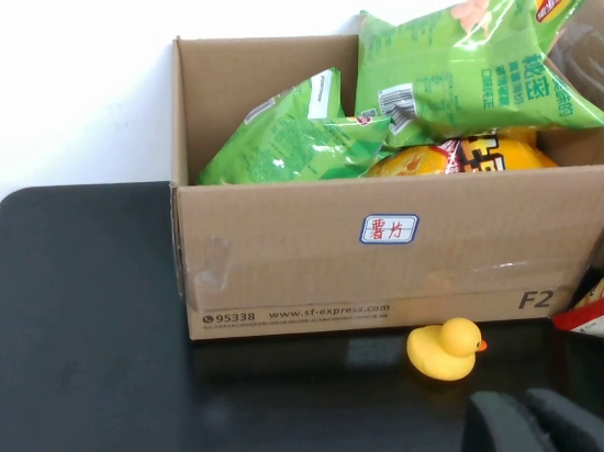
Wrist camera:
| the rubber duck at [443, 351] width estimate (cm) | 5.5 |
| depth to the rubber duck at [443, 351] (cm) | 49.3 |
